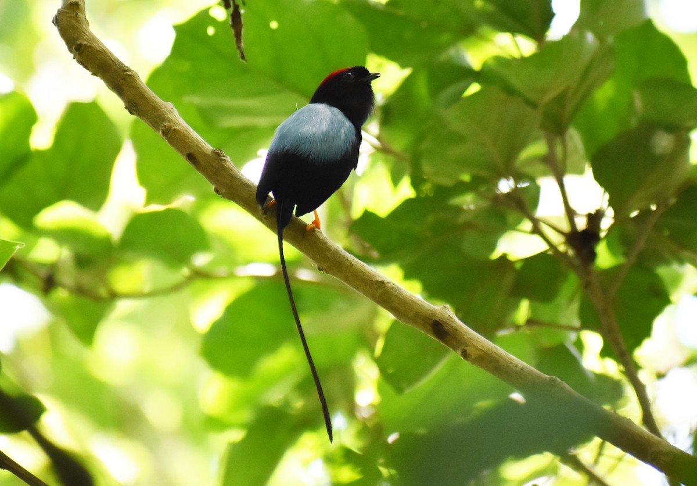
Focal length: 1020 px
Let me know the depth of the thin twig near 560,177. Tell me briefly.
Answer:
Roughly 0.654 m from the viewpoint.
teleop here, will the bird near 315,166 fit between the pads at 0.084 m open? Reply YES or NO.
Answer:
YES
Ignore everything else; how wide is the sunlit leaf near 642,167? Tell me briefly.
Answer:
About 0.061 m.
How long is the bird near 315,166 please? Tell me briefly.
Answer:
About 0.220 m, I think.
